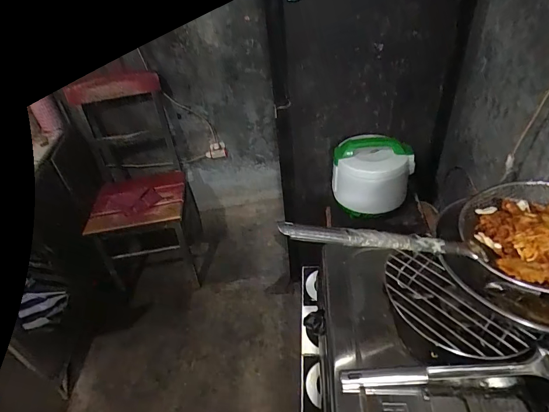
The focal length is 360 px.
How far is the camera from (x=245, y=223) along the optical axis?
1853mm

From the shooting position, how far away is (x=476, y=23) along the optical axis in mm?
1158

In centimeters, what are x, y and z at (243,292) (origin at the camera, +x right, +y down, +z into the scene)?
(-13.9, 38.8, 162.1)

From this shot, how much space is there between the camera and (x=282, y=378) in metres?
1.30

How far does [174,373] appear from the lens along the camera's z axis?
1.36 meters

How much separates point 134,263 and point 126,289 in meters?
0.17

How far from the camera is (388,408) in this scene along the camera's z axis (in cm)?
44.5

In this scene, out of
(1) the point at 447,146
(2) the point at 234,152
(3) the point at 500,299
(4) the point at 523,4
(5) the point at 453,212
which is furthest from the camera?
(2) the point at 234,152

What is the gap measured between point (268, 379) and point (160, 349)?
0.45 metres

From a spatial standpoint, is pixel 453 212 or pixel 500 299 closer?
pixel 500 299

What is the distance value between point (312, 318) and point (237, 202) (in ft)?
4.49

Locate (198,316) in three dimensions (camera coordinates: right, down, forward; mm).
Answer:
(-323, 467, 1528)

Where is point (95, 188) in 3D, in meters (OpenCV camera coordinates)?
(-0.723, -0.070, 1.458)

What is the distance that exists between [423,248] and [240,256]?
1.31 metres

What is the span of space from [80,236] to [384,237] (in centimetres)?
129.7

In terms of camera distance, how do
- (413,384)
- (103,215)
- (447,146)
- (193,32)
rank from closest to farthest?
(413,384) → (193,32) → (447,146) → (103,215)

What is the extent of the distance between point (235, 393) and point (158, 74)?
117.7 centimetres

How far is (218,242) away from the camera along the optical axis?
1746 mm

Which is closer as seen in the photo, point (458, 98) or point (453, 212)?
point (453, 212)

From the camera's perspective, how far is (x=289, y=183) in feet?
4.32

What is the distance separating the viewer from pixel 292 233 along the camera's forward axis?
0.44m

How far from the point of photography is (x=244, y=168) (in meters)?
1.75

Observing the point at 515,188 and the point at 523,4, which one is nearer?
the point at 515,188
